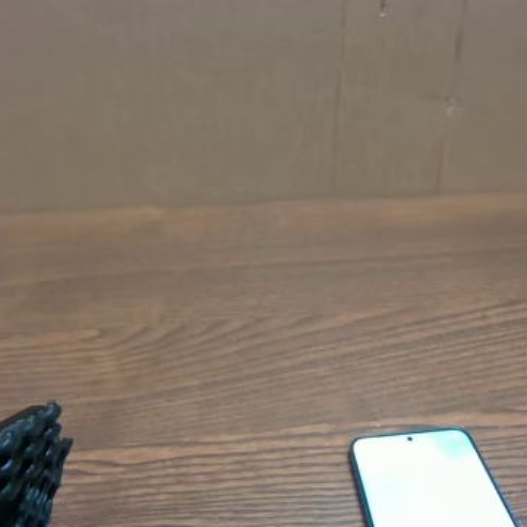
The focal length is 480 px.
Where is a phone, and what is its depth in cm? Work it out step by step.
Location: (426, 483)
Edges: (356, 477), (491, 477)
Size in pixels = 491 − 356 = 135 px
Actual size ≈ 7.7 cm
Distance = focal length × actual size ÷ size in pixels = 480 × 7.7 ÷ 135 = 27.4 cm
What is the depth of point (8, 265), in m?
0.475
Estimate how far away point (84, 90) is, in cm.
53.1
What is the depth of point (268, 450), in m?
0.290
